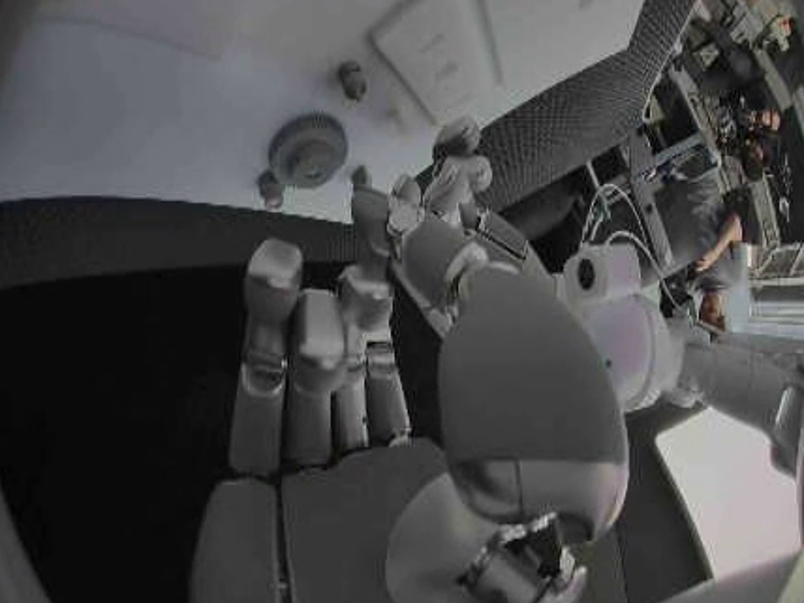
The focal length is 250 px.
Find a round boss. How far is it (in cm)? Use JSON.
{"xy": [310, 149], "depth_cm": 15.8}
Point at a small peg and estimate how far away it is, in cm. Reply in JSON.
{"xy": [352, 79], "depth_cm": 12.6}
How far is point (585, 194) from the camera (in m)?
1.178
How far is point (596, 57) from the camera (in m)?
0.172
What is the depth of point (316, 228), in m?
0.312
